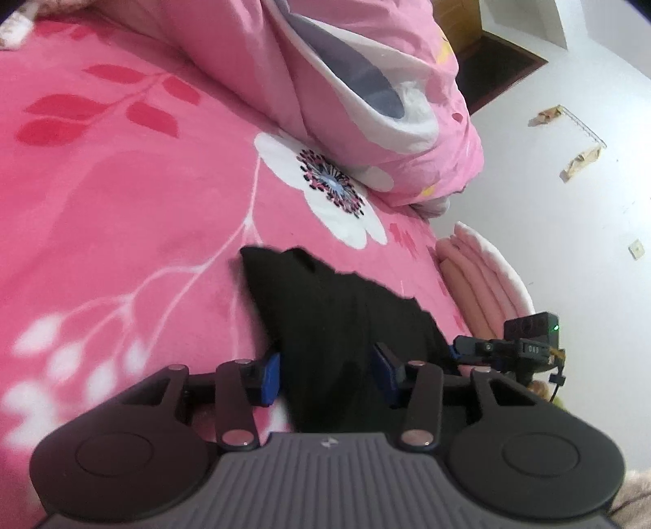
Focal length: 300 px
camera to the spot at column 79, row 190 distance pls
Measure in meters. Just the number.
0.101
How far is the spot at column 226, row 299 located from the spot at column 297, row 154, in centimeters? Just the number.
27.5
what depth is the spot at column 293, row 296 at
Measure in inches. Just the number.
6.2
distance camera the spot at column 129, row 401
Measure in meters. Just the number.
0.068
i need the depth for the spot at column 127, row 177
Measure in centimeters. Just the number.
13.1
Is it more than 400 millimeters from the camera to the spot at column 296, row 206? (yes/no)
No
